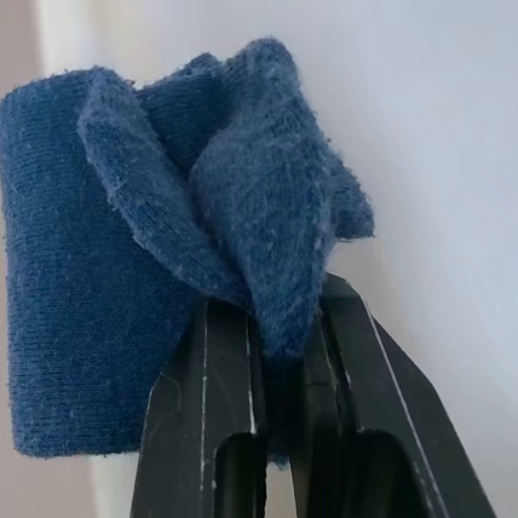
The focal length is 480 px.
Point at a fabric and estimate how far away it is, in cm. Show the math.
Position in the image: (193, 185)
Opposite edges: (7, 276), (371, 215)
Apparent size = √((371 - 7)² + (276 - 215)²) = 369 px
Physical size ≈ 7.3 cm
Distance from the camera = focal length × physical size / apparent size = 480 × 7.3 / 369 = 9.5 cm
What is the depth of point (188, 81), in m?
0.105
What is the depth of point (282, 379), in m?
0.067
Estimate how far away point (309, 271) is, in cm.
6.6
